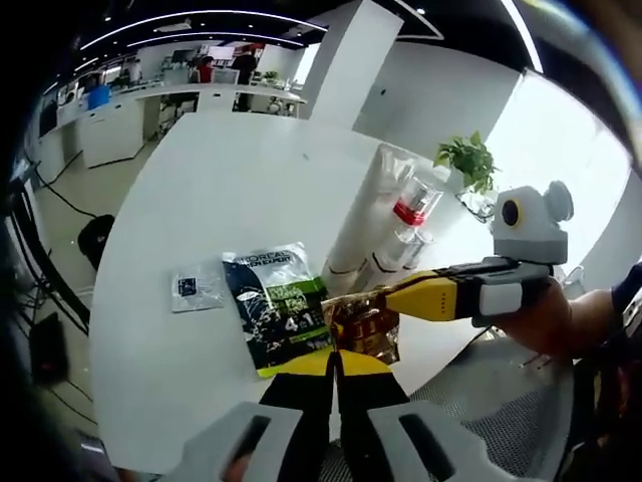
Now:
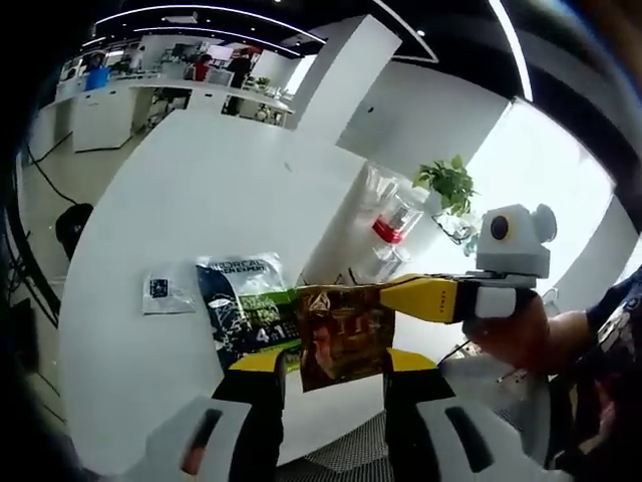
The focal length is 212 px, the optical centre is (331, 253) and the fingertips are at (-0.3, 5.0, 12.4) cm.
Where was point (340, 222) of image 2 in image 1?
[359, 208]
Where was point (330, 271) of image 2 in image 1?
[354, 257]
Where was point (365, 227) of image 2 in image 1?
[385, 211]
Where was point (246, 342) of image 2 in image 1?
[275, 332]
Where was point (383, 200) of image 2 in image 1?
[401, 183]
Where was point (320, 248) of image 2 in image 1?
[342, 235]
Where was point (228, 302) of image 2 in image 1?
[256, 294]
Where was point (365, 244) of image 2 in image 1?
[387, 228]
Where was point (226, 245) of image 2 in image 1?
[249, 239]
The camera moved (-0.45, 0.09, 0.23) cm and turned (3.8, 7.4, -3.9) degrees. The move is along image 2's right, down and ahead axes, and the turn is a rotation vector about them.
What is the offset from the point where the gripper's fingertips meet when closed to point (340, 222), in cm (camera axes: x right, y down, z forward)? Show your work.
Same point in image 1: (359, 208)
Lens distortion: small
Corrected for the turn = (359, 208) rotated by (-3.8, -7.4, 3.9) degrees = (334, 224)
Parallax in x = 334 − 340 = -6 px, too small to triangulate
Depth by eye ≈ 19.5 cm
Right of the camera = (x − centre x) × depth / focal length = (340 − 331) × 19.5 / 212 = 0.8 cm
Down from the camera = (y − centre y) × depth / focal length = (222 − 253) × 19.5 / 212 = -2.9 cm
From the fingertips = (right, down, depth) − fingertips = (0.8, -2.9, 19.5) − (-0.3, 5.0, 12.4) = (1.1, -7.9, 7.1) cm
If I closed now, would that point be between the fingertips? no
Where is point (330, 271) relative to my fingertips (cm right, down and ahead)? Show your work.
Same point in image 1: (354, 257)
Lens distortion: small
Corrected for the turn = (354, 257) rotated by (-3.8, -7.4, 3.9) degrees = (326, 272)
Parallax in x = 326 − 330 = -4 px, too small to triangulate
Depth by eye ≈ 22.9 cm
Right of the camera = (x − centre x) × depth / focal length = (330 − 331) × 22.9 / 212 = -0.1 cm
Down from the camera = (y − centre y) × depth / focal length = (271 − 253) × 22.9 / 212 = 1.9 cm
From the fingertips = (right, down, depth) − fingertips = (-0.1, 1.9, 22.9) − (-0.3, 5.0, 12.4) = (0.2, -3.1, 10.5) cm
If I closed now, would that point be between the fingertips? no
